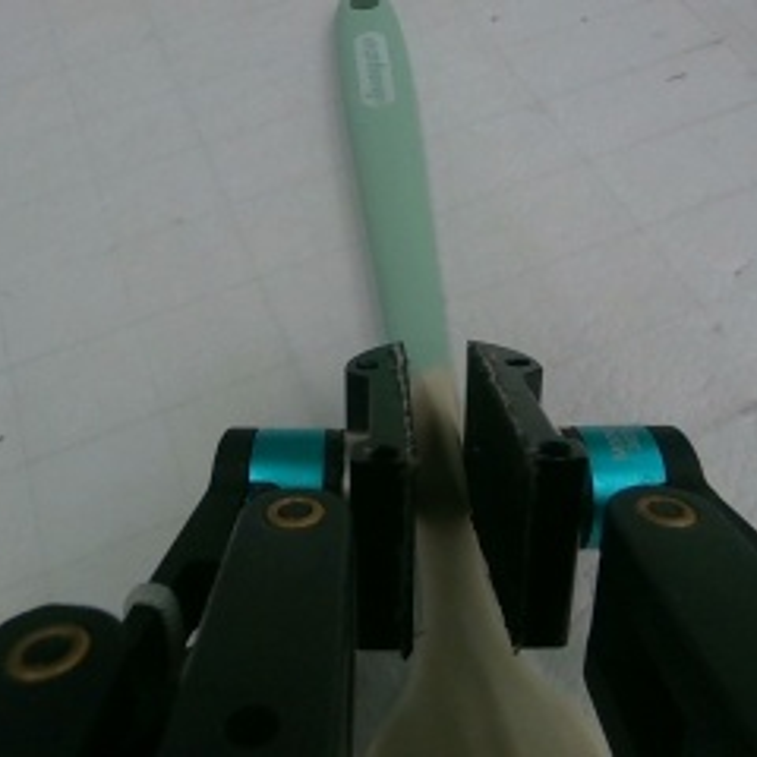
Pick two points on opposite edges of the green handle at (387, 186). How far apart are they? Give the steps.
True size: about 1.4 cm
Opposite edges: (358, 191), (427, 180)
Size in pixels = sqrt((427 - 358)^2 + (191 - 180)^2) = 70 px
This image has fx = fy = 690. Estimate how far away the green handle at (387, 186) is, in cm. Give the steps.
Depth = focal length * true size / size in pixels = 690 * 1.4 / 70 = 13.8 cm
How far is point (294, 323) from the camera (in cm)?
12.5
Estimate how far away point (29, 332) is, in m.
0.127
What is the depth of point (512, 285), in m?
0.126
